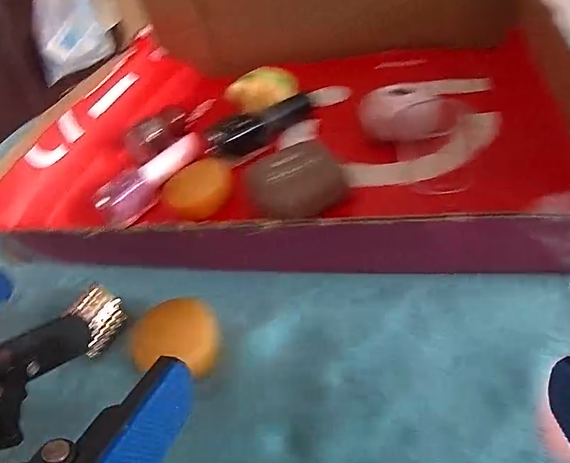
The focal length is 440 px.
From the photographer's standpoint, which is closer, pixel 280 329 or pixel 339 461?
pixel 339 461

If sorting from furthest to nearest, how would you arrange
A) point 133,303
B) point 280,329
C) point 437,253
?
point 133,303 → point 280,329 → point 437,253

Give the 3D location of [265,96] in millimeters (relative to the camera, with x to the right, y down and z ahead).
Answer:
(-15, -91, 283)

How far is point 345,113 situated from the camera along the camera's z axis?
288 millimetres

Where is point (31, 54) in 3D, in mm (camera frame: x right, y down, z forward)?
(-656, -429, 885)

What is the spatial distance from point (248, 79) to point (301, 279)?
6.48 inches

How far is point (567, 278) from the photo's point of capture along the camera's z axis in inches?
5.64

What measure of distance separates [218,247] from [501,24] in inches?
11.46

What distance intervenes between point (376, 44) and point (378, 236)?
26.5cm

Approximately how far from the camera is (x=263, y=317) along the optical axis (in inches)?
7.05

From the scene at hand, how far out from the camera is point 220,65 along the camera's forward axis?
1.348 feet

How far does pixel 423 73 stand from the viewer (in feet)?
1.013

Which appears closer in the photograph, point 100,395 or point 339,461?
point 339,461

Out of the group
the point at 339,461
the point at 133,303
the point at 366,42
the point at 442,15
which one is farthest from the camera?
the point at 366,42

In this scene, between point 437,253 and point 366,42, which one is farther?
point 366,42

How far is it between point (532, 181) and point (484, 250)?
0.070 metres

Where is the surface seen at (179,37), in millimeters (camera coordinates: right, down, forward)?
(-114, -194, 402)

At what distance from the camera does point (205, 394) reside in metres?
0.158

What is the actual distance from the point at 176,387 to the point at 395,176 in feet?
0.516

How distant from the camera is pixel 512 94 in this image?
0.804 ft

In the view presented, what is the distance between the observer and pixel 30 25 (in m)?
0.860

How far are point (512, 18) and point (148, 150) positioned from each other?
30.5cm

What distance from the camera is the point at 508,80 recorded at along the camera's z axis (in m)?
0.259
